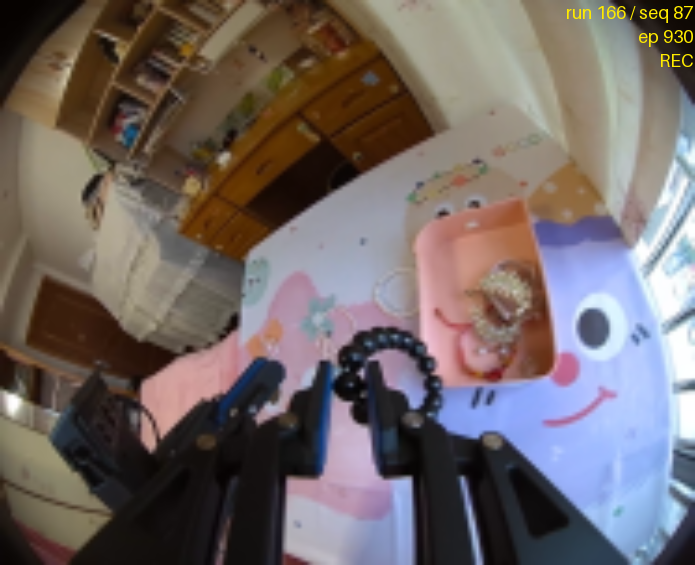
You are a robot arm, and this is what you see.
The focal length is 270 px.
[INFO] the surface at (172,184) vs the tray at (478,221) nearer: the tray at (478,221)
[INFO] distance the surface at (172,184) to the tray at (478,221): 1.47 m
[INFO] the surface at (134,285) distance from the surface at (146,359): 1.77 m
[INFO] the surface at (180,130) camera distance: 1.03 m
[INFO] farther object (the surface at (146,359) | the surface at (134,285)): the surface at (146,359)
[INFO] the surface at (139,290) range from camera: 1.33 m
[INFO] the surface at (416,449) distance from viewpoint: 0.07 m
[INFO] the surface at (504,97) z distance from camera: 0.29 m
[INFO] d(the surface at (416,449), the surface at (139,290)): 1.87 m
